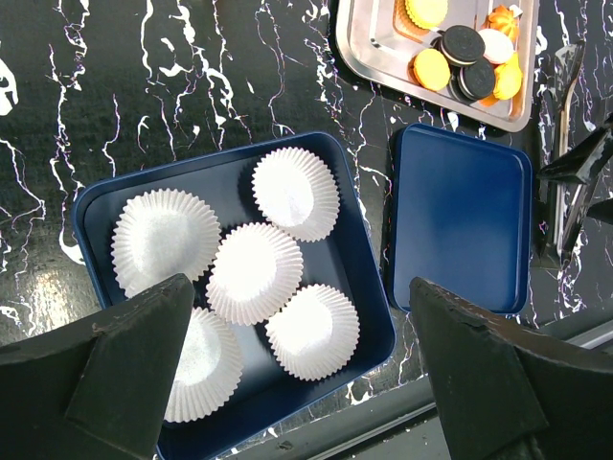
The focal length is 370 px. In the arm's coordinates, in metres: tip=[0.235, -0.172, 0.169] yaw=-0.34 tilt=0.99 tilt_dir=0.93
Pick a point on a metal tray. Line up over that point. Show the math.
Metal tray: at (377, 50)
Going straight down, the gripper lands at: (228, 268)
Error right in the image ≈ 0.144 m
Error up in the image ≈ 0.210 m
Image right, in the arm's axes = (cos(yaw), sin(yaw)) = (cos(-0.34), sin(-0.34)) = (0.943, -0.333)
Image up, in the arm's axes = (-sin(yaw), cos(yaw)) = (0.333, 0.943)
Move = error right * image right + error up * image up = 0.144 * (0.943, -0.333) + 0.210 * (0.333, 0.943) = (0.206, 0.150) m
Goal = tip + move = (0.235, -0.172) + (0.206, 0.150) = (0.441, -0.022) m
Distance to move = sqrt(0.206^2 + 0.150^2) = 0.255 m
Lined up before moving (within 0.02 m)? 0.255 >= 0.02, so no
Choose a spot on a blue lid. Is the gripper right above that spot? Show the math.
Blue lid: at (463, 187)
Going straight down, the gripper lands at: (228, 268)
Error right in the image ≈ 0.254 m
Error up in the image ≈ 0.085 m
Image right, in the arm's axes = (cos(yaw), sin(yaw)) = (cos(-0.34), sin(-0.34)) = (0.943, -0.333)
Image up, in the arm's axes = (-sin(yaw), cos(yaw)) = (0.333, 0.943)
Move = error right * image right + error up * image up = 0.254 * (0.943, -0.333) + 0.085 * (0.333, 0.943) = (0.268, -0.004) m
Goal = tip + move = (0.235, -0.172) + (0.268, -0.004) = (0.503, -0.176) m
Distance to move = sqrt(0.268^2 + (-0.004)^2) = 0.268 m
Lined up (within 0.02 m)? 0.268 >= 0.02, so no
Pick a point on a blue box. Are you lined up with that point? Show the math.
Blue box: at (269, 395)
Going straight down, the gripper lands at: (228, 268)
Error right in the image ≈ 0.035 m
Error up in the image ≈ -0.100 m
Image right, in the arm's axes = (cos(yaw), sin(yaw)) = (cos(-0.34), sin(-0.34)) = (0.943, -0.333)
Image up, in the arm's axes = (-sin(yaw), cos(yaw)) = (0.333, 0.943)
Move = error right * image right + error up * image up = 0.035 * (0.943, -0.333) + (-0.100) * (0.333, 0.943) = (0.000, -0.106) m
Goal = tip + move = (0.235, -0.172) + (0.000, -0.106) = (0.235, -0.278) m
Distance to move = sqrt(0.000^2 + (-0.106)^2) = 0.106 m
Lined up (within 0.02 m)? 0.106 >= 0.02, so no
